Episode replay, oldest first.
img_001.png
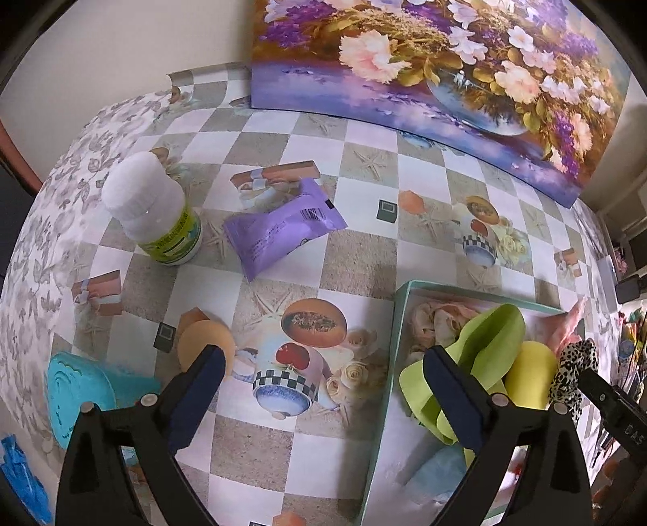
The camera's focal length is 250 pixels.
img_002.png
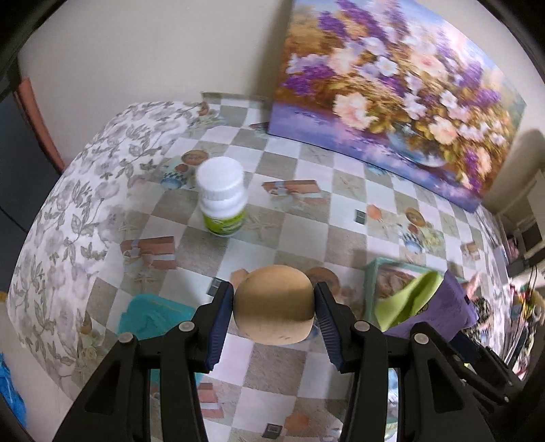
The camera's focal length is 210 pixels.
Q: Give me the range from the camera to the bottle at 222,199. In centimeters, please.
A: 20.4
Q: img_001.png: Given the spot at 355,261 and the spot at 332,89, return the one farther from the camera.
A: spot at 332,89
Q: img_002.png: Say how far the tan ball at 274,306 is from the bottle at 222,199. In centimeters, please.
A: 13.3
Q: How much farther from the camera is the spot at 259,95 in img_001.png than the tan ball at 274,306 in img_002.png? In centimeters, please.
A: 17.3
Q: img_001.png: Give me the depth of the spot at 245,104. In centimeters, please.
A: 30.4
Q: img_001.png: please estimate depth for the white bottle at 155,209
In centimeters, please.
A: 13.9
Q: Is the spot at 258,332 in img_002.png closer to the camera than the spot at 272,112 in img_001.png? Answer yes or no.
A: Yes
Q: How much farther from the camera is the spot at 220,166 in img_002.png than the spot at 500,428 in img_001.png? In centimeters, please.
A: 15.8
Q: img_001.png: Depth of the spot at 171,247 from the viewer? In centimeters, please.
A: 17.3
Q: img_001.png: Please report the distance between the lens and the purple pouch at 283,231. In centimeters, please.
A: 19.2
